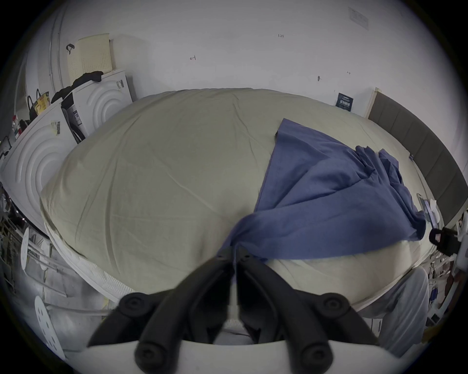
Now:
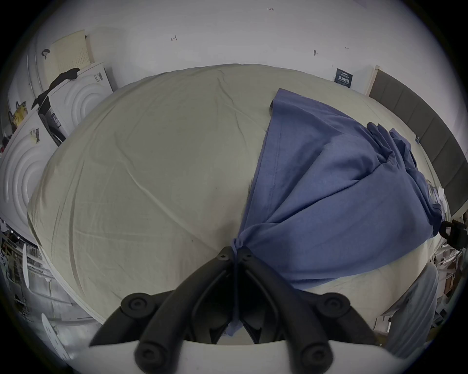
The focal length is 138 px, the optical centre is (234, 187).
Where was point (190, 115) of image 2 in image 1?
[214, 137]
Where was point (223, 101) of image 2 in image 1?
[239, 128]
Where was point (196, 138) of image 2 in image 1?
[221, 155]
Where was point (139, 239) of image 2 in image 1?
[181, 219]
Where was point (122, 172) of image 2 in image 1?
[163, 173]
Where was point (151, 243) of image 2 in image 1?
[192, 221]
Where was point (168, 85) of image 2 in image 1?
[190, 105]
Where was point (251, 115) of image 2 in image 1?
[260, 141]
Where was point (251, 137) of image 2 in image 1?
[260, 158]
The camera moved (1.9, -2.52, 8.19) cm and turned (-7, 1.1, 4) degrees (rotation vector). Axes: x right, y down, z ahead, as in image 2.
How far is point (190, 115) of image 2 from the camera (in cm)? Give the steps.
Match in image 1: (214, 137)
Lens distortion: too large to triangulate
Depth by eye ≈ 23.7 cm
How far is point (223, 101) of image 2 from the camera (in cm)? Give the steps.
Match in image 1: (239, 128)
Lens distortion: too large to triangulate
Depth by eye ≈ 26.5 cm
